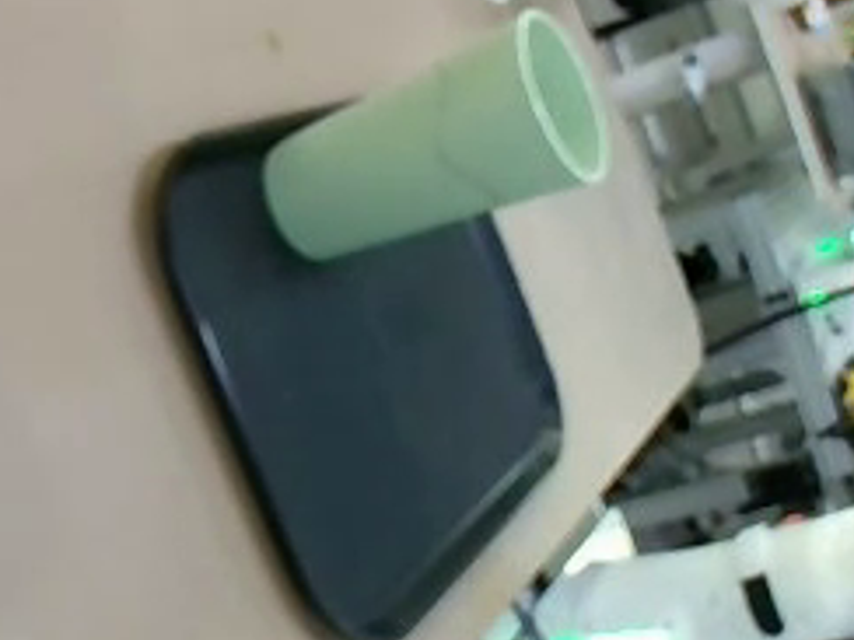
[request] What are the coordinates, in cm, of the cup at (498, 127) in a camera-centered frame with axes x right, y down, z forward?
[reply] (3.4, -10.1, 56.3)
